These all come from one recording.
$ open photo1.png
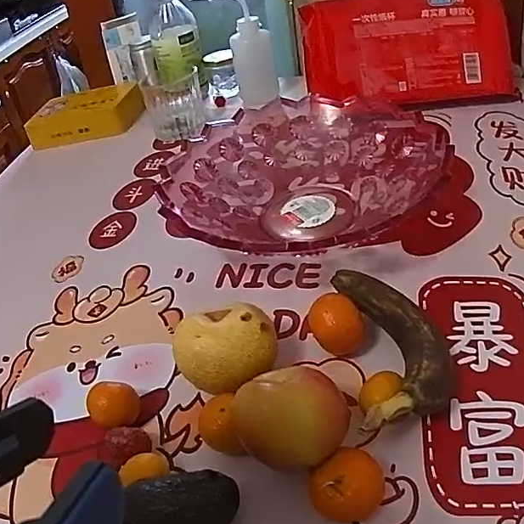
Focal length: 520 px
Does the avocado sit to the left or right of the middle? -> left
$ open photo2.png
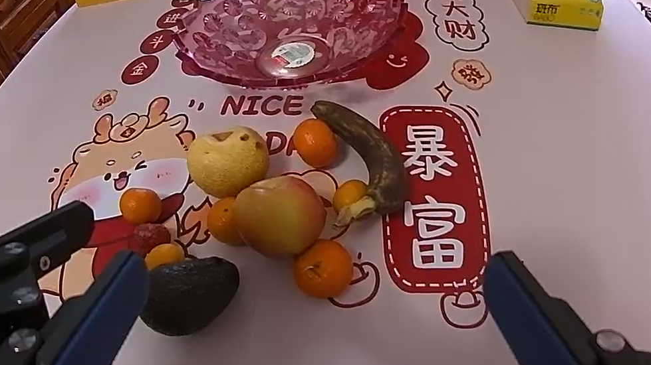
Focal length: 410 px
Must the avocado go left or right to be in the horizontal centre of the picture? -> right
